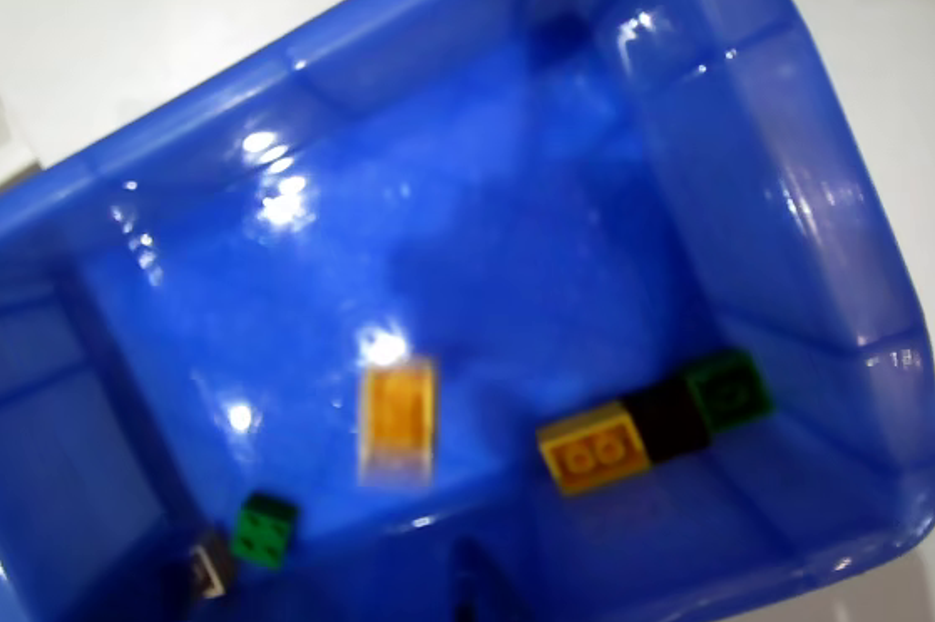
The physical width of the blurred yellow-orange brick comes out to 1.0 in.
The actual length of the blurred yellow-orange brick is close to 1.6 in.
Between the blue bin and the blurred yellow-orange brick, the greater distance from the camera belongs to the blurred yellow-orange brick.
